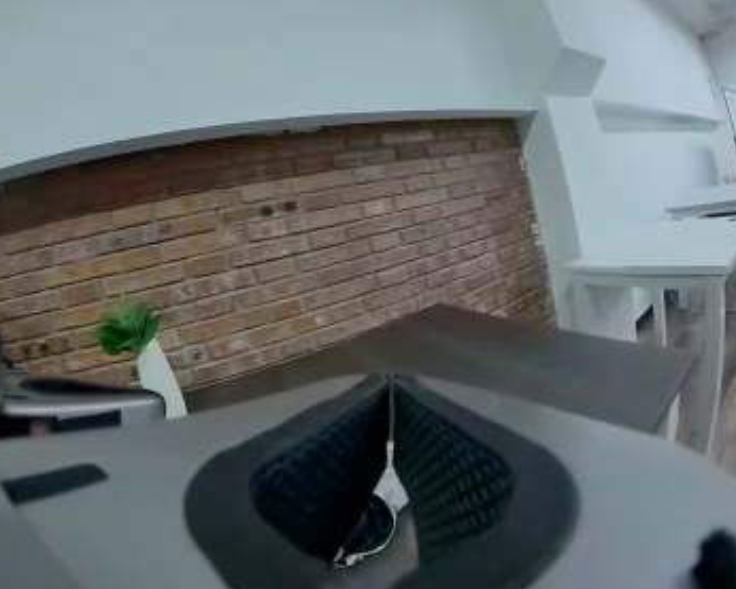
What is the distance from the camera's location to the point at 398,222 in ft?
3.56

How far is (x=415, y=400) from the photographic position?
10.3 cm

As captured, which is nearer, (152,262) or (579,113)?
(152,262)

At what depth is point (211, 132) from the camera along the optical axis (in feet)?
2.42

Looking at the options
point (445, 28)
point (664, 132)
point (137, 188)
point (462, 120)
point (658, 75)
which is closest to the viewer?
point (137, 188)

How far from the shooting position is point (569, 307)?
1374mm

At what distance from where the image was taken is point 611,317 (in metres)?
1.35

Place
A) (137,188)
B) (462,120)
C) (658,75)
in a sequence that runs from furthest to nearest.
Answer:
(658,75) → (462,120) → (137,188)

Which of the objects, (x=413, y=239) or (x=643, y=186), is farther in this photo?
(x=643, y=186)

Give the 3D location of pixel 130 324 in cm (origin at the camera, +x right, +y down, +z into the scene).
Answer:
(-49.3, 8.2, 60.8)

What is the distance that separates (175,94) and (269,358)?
0.78 metres

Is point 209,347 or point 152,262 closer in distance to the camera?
point 152,262

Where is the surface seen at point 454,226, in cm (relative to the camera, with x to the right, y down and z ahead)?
(32.8, -25.2, 117.3)

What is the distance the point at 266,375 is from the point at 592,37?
1.90m

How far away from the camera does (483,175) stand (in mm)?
1207

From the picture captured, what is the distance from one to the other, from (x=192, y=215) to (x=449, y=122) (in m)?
0.99

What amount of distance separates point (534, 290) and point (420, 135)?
0.88 metres

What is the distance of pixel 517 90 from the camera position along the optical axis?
3.533 feet

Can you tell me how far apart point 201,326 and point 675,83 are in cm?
428.5

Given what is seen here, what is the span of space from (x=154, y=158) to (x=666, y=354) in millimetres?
1300

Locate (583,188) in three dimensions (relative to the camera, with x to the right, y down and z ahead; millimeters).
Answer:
(959, -433, 1189)

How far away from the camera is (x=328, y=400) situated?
0.10 metres

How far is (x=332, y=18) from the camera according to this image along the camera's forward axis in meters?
0.77
